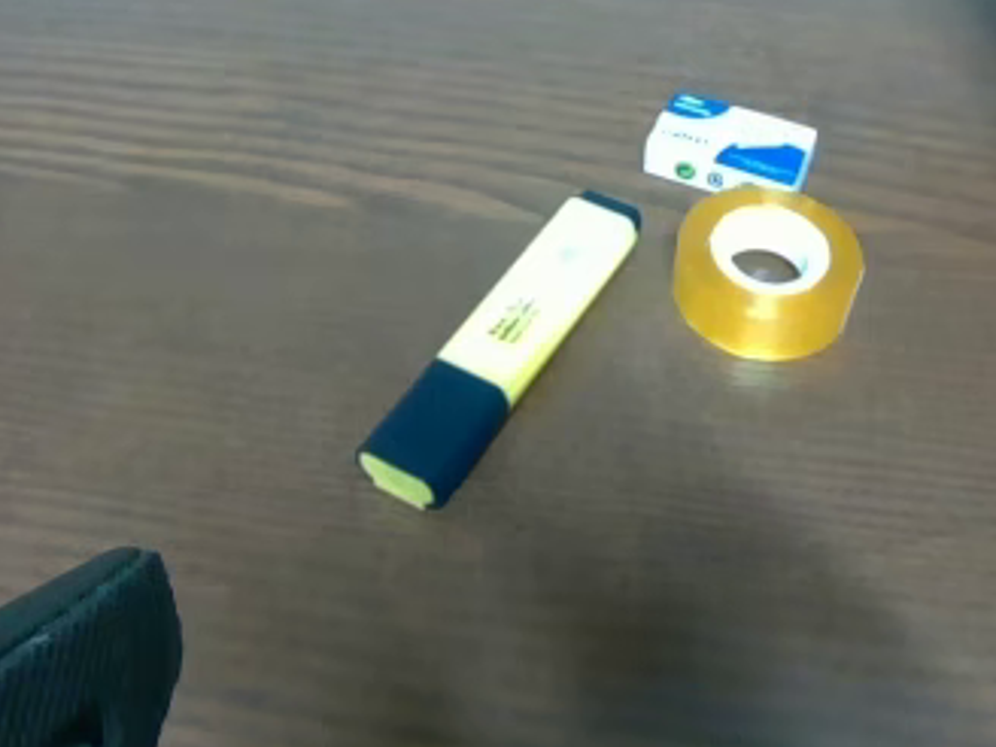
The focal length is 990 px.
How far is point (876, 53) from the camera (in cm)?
40.2
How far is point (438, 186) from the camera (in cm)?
33.1
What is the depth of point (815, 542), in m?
0.249
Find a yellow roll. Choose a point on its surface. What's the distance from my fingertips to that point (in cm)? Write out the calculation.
Where the fingertips would meet: at (610, 607), depth ≈ 9.5 cm
Yellow roll: at (772, 320), depth ≈ 28.1 cm
Forward = object depth - fingertip depth = 28.1 - 9.5 = 18.6 cm
Right of the fingertips ≈ 4.4 cm
Down from the fingertips ≈ -1.6 cm
Straight-line distance = sqrt(forward^2 + right^2 + down^2) = sqrt(18.6^2 + 4.4^2 + (-1.6)^2) = 19.2 cm
